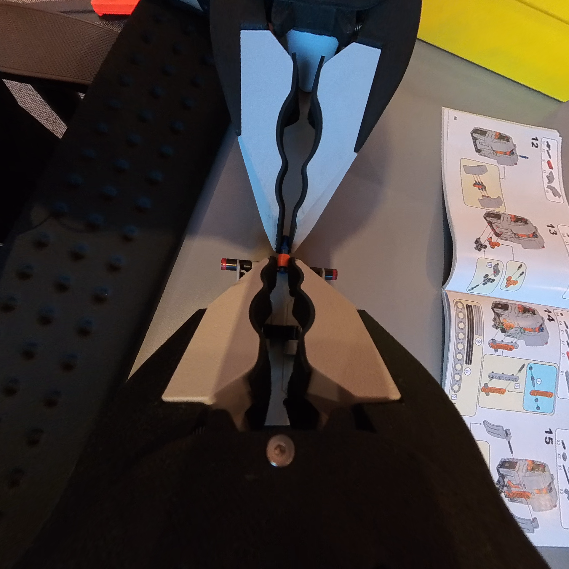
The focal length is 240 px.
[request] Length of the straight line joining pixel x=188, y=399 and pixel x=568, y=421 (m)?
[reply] 0.303 m.
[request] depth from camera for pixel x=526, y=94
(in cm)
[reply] 25.0 cm.
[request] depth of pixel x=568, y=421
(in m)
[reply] 0.197 m.
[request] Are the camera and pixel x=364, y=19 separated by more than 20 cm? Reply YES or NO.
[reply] NO.
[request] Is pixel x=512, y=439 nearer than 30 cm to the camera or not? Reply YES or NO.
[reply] YES.
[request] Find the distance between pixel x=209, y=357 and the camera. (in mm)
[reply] 76 mm.
